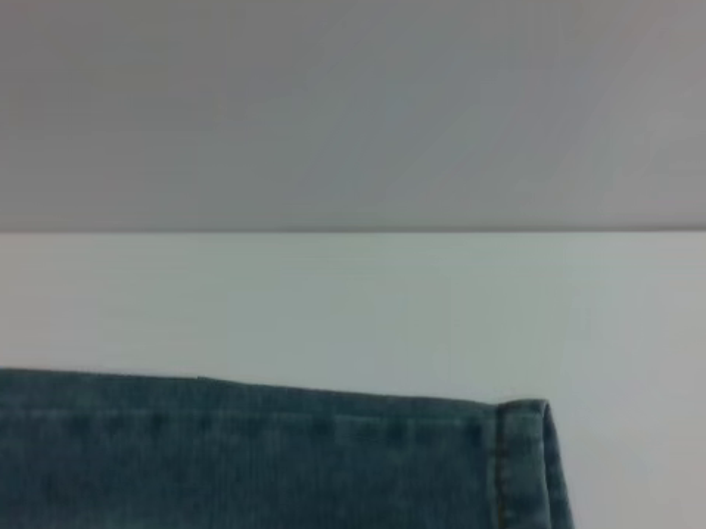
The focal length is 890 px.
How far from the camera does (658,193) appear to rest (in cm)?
40.1

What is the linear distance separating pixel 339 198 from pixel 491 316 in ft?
0.30

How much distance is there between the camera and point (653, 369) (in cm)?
37.1

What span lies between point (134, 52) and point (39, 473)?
0.18 metres

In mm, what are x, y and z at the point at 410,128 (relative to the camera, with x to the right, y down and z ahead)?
(25, -59, 387)

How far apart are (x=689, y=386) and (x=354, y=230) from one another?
6.85 inches

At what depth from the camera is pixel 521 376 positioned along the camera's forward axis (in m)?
0.38

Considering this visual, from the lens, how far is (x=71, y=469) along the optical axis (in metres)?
0.37

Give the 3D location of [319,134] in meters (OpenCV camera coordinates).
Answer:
(-0.015, -0.058, 0.399)

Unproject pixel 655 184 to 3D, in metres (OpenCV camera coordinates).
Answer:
(0.135, -0.036, 0.396)

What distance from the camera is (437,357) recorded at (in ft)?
1.27

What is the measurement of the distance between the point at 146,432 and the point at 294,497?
0.07 meters

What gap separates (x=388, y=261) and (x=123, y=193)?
0.14 m

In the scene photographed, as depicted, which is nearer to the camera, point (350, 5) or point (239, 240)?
point (350, 5)

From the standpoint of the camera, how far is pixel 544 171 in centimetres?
39.7

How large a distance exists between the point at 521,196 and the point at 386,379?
0.11 meters

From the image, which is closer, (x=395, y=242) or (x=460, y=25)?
(x=460, y=25)

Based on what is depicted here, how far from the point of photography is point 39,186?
46.2 cm

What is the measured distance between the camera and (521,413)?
1.175ft

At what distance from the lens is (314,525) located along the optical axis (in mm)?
340

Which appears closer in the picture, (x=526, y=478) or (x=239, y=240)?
(x=526, y=478)
